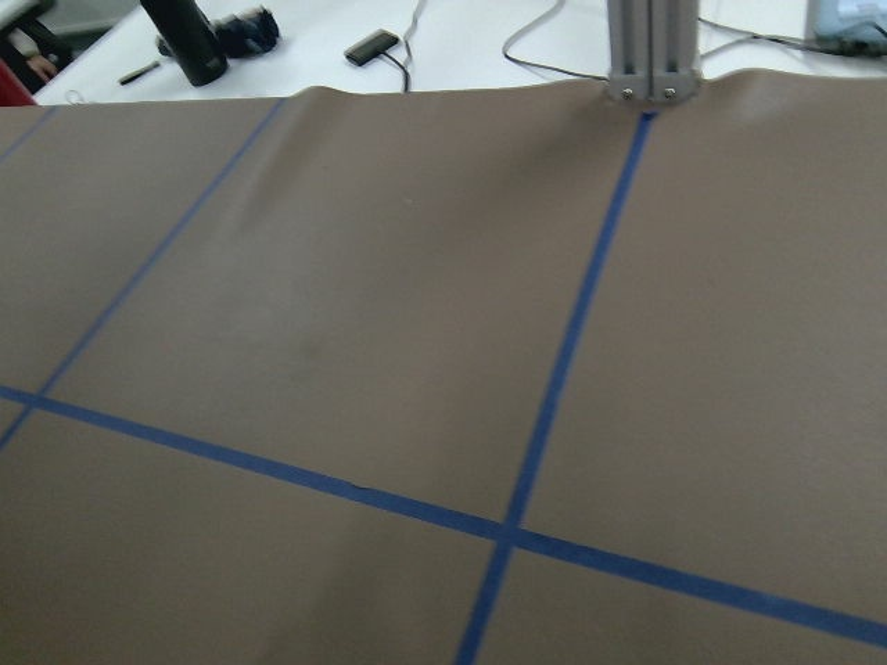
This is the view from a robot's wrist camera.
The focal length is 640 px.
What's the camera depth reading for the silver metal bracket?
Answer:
about 48.5 cm
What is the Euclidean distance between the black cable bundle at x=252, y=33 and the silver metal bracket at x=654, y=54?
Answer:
about 75.6 cm
